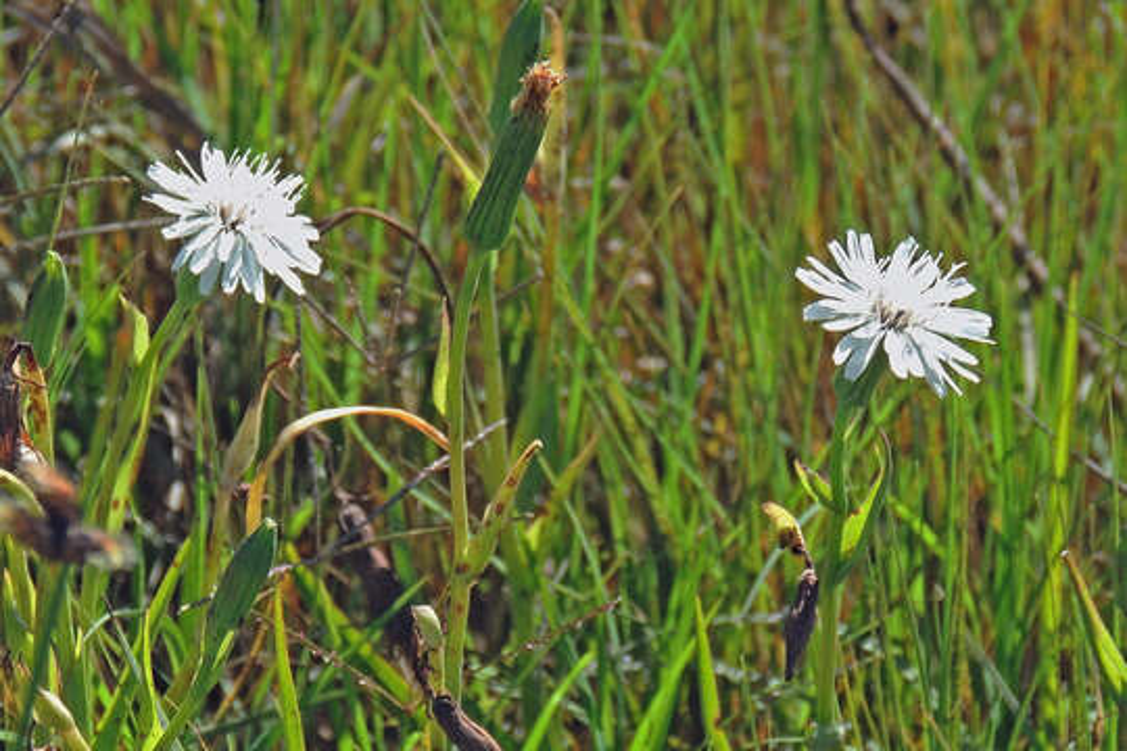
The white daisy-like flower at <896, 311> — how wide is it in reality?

3.3 centimeters

